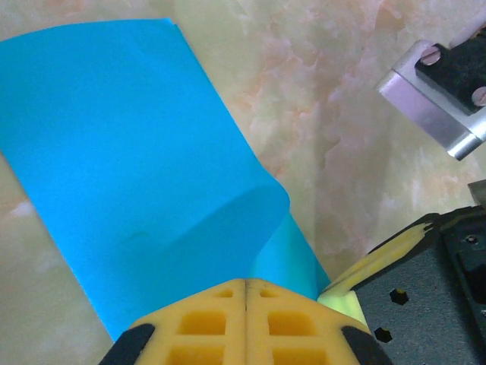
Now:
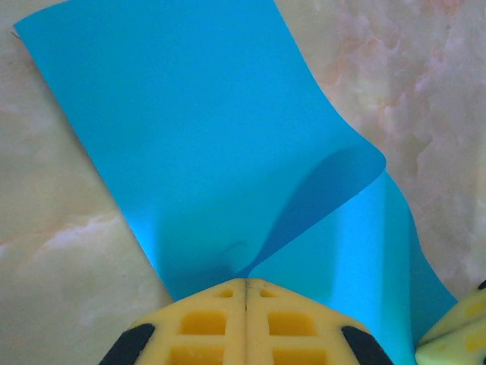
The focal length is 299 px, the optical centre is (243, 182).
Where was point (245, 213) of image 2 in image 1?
[171, 192]
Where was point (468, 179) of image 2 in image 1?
[370, 172]
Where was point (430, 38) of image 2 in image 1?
[345, 57]
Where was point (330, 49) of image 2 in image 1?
[254, 66]
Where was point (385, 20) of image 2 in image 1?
[305, 42]
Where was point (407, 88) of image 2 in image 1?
[321, 98]
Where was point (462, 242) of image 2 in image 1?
[360, 221]
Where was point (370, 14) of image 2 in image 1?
[292, 37]
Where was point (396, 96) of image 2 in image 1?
[311, 104]
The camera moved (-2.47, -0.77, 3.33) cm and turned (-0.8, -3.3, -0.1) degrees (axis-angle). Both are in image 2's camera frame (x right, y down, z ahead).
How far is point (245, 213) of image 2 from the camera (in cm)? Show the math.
Match in image 1: (171, 192)
Lens distortion: small
Corrected for the turn = (171, 192) rotated by (0.8, 3.3, 0.1) degrees = (189, 188)
Shift in x = 189 - 245 = -56 px
Pixels from centre = 189 - 243 = -54 px
Depth = (focal length * move right - pixels from centre * move ahead) / shift = (299 * (-2.47) - (-54) * 3.33) / (-56) = (-738.53 - (-179.82)) / (-56) = -558.71 / (-56) = 10.0 cm
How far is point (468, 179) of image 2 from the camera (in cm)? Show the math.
Match in image 1: (370, 172)
Lens distortion: small
Corrected for the turn = (370, 172) rotated by (0.8, 3.3, 0.1) degrees = (391, 168)
Shift in x = 391 - 468 = -77 px
Pixels from centre = 391 - 243 = 148 px
Depth = (focal length * move right - pixels from centre * move ahead) / shift = (299 * (-2.47) - 148 * 3.33) / (-77) = (-738.53 - 492.84) / (-77) = -1231.37 / (-77) = 16.0 cm
